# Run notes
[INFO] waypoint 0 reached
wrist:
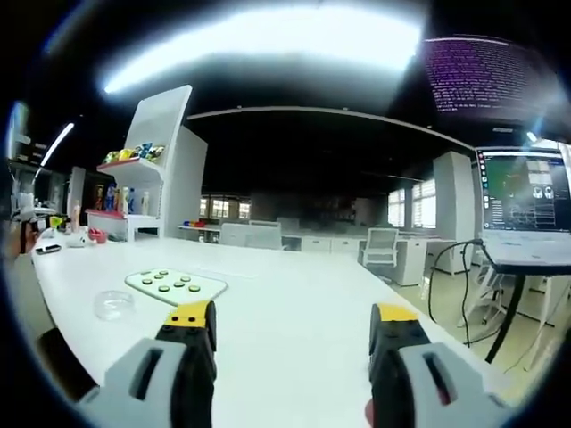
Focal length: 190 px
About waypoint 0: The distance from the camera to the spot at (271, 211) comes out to 4.3 m.
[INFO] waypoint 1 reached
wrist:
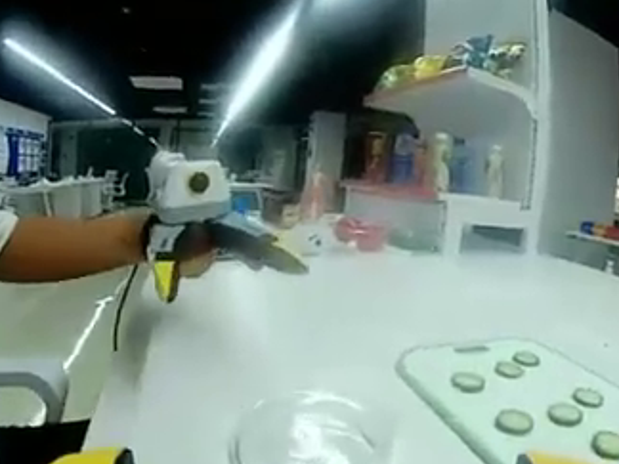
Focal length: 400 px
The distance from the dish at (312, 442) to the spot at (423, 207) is 1.0 m.
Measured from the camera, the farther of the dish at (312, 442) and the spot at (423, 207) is the spot at (423, 207).
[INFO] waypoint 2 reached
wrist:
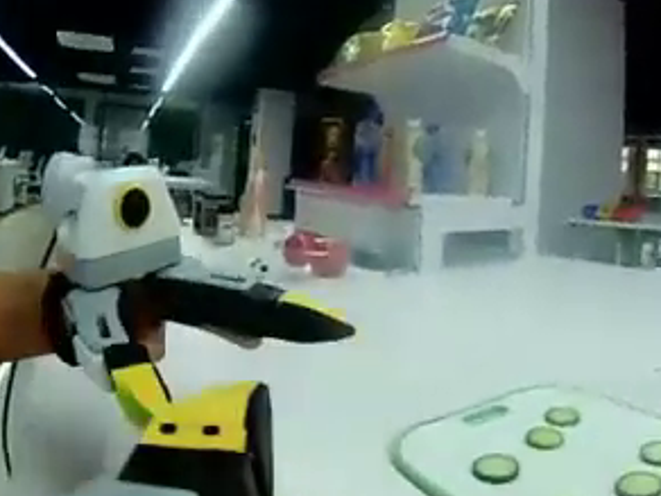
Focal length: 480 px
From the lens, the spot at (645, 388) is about 0.4 m away.
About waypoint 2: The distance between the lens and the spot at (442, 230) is 1.1 m.
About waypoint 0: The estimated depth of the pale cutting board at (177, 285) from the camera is 0.4 m.
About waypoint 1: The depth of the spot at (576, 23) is 2.6 m.
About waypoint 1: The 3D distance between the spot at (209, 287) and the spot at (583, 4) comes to 3.8 m.
